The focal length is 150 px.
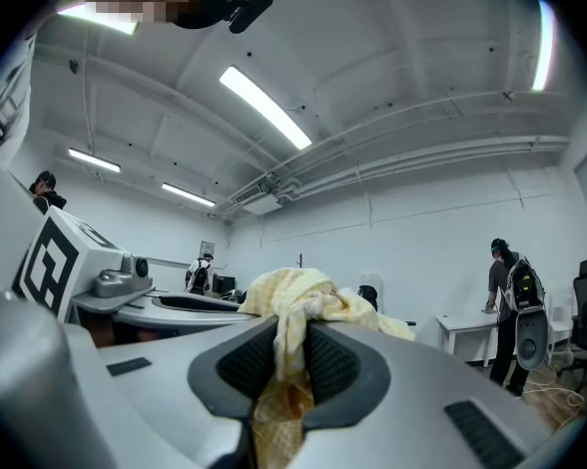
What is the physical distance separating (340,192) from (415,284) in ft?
6.434

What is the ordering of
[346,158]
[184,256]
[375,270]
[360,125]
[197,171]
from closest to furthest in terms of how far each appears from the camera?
[360,125]
[375,270]
[346,158]
[197,171]
[184,256]

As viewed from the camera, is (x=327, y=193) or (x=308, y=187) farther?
(x=327, y=193)

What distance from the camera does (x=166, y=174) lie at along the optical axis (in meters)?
2.564

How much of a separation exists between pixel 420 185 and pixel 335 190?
146.4 centimetres

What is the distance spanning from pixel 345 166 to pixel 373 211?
1.064m

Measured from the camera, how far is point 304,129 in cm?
226.2

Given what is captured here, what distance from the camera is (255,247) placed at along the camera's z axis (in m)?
3.874

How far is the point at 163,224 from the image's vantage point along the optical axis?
11.168 feet

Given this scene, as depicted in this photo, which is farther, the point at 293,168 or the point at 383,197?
the point at 293,168

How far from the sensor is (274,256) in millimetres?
3342

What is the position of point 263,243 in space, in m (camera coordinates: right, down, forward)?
(-0.759, 0.236, 3.709)

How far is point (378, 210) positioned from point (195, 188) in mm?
3885

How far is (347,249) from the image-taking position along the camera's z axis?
2338 mm

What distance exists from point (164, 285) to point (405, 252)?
5.343 meters

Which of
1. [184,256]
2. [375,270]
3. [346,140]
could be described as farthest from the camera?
[184,256]

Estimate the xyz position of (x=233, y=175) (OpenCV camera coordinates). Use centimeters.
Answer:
(-137.3, -135.9, 320.0)

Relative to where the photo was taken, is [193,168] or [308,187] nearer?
[308,187]

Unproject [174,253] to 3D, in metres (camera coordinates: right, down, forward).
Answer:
(-3.322, 0.519, 3.561)

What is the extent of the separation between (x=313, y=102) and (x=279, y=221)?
247.2 cm

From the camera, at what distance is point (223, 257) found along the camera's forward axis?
4.706 metres

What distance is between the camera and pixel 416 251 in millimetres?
1682

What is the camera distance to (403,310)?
1.572 metres
